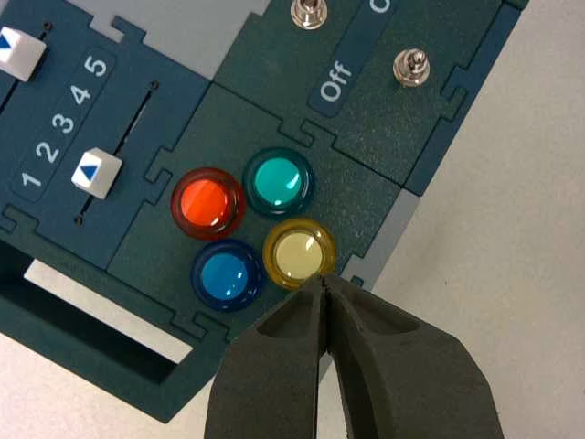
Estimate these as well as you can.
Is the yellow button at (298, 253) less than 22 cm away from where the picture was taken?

Yes.

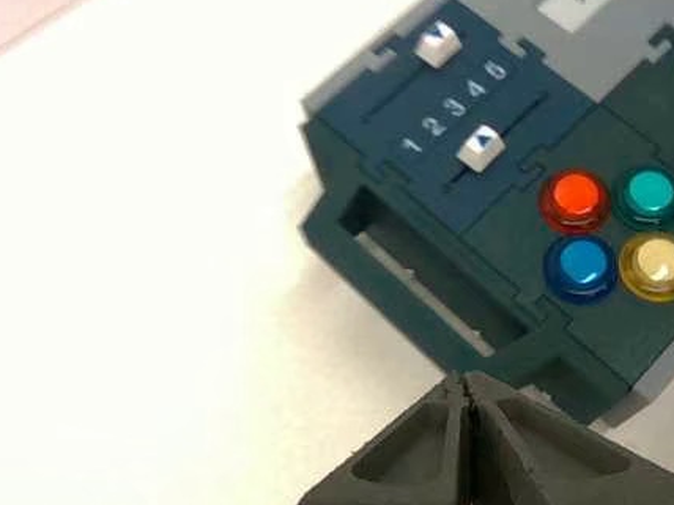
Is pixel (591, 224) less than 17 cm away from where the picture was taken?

No.

